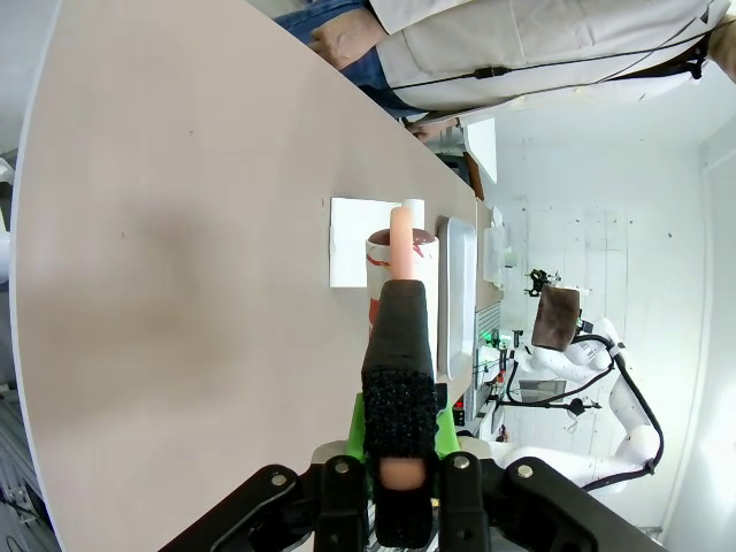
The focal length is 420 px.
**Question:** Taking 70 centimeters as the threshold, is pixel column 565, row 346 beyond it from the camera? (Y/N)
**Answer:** Y

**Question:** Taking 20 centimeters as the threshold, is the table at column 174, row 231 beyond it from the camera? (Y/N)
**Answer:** Y

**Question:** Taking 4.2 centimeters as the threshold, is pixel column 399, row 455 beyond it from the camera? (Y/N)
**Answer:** Y

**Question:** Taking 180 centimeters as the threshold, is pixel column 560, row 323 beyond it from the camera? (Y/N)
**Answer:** N

